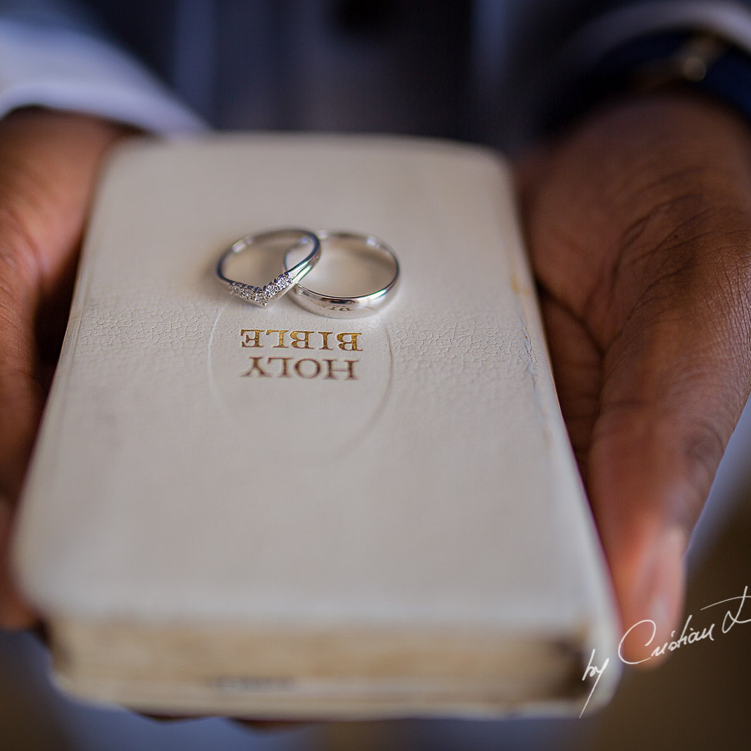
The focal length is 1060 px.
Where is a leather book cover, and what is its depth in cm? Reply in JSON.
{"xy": [311, 454], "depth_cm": 18.2}
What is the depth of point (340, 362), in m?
0.197
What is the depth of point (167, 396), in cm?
18.9
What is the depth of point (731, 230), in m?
0.216
